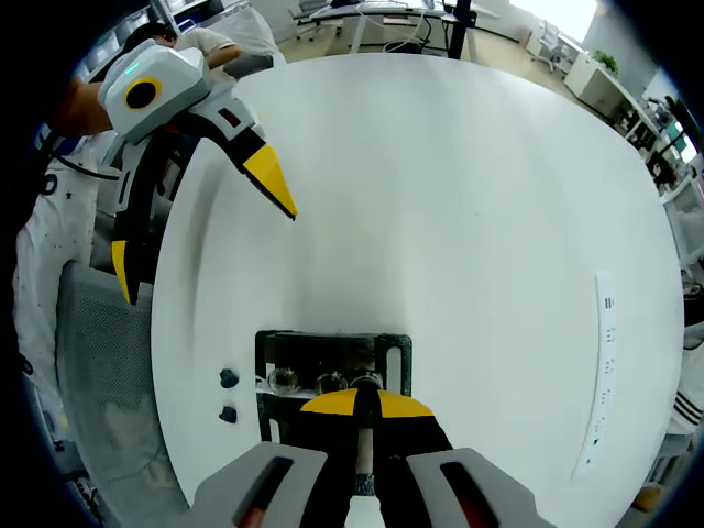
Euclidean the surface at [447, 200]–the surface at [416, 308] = 11.4 cm
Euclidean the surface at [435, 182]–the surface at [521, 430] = 28.4 cm
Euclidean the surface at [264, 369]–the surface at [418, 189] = 23.0 cm
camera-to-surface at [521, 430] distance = 15.9 cm
